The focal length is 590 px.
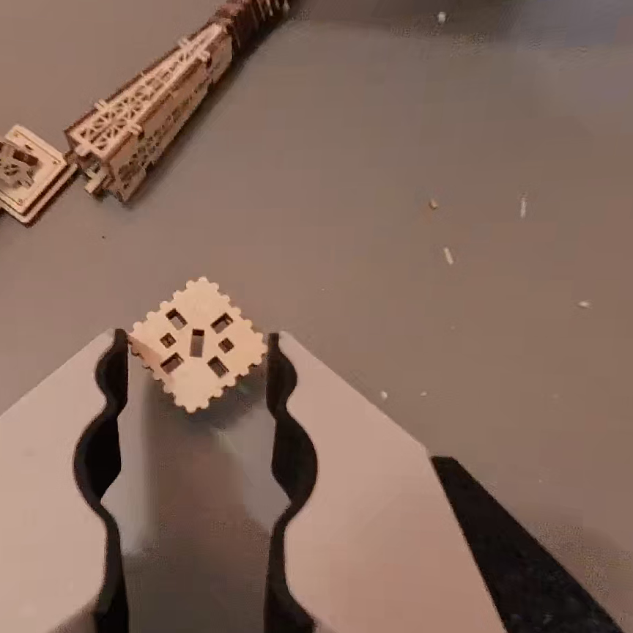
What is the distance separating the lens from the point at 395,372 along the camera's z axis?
0.17 meters

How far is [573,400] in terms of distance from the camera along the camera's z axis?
174mm

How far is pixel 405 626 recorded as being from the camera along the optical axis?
0.07 m

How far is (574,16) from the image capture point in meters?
0.22

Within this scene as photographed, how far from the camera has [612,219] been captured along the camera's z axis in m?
0.20

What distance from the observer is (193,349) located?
150 millimetres

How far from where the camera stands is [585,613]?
0.243 feet

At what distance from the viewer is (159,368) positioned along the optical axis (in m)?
0.14

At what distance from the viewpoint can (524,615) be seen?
0.238 feet
